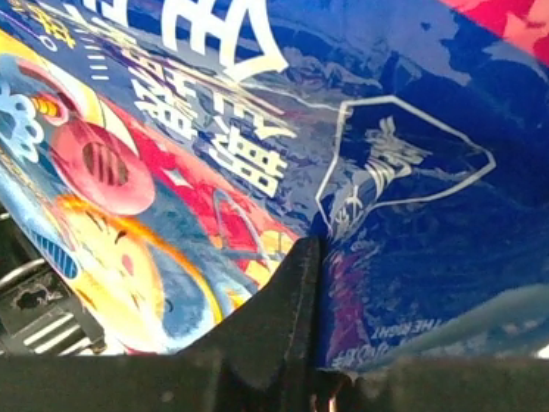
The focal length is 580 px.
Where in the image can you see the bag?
[355, 91]

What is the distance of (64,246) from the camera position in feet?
0.740

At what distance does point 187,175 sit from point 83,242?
0.070 m

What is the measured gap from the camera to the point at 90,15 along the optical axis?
5.29 inches

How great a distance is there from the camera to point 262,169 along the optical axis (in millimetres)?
142

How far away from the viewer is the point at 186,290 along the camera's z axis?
7.77 inches

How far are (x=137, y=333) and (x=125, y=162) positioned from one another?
0.082m

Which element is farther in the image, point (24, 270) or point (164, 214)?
point (24, 270)

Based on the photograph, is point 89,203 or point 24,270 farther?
point 24,270

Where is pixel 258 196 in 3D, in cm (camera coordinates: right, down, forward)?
(-0.4, -0.3, 14.8)

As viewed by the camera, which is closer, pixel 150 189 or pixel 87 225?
pixel 150 189

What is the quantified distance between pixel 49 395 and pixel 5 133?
18.2 cm

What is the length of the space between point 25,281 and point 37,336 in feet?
0.163

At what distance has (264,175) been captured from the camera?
0.143 meters

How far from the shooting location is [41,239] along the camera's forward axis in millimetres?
238

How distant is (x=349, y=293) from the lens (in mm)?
98

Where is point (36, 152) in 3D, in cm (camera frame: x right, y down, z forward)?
(-7.7, -1.8, 19.5)

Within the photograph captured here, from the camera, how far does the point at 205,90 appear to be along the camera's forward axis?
0.134 metres
